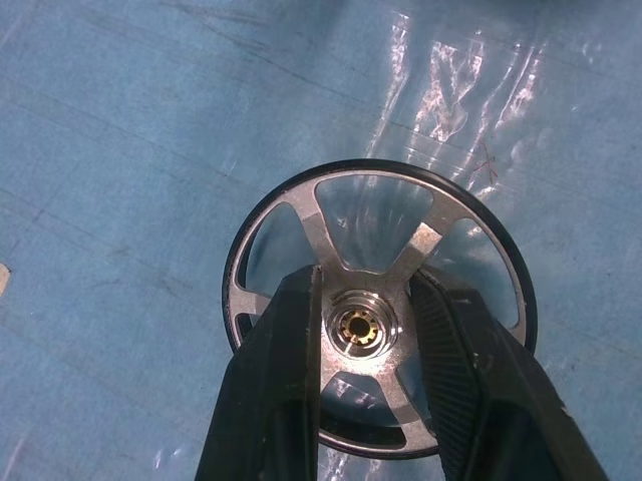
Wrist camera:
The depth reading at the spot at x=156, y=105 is 14.1 centimetres.
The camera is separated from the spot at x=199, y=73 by 13.9 centimetres.
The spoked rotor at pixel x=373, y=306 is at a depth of 10.7 centimetres.
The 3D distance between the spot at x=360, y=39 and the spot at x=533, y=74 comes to 5.7 centimetres.
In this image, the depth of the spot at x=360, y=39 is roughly 13.1 centimetres.
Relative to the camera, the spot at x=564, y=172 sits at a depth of 12.1 centimetres.
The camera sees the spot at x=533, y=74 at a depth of 12.3 centimetres.
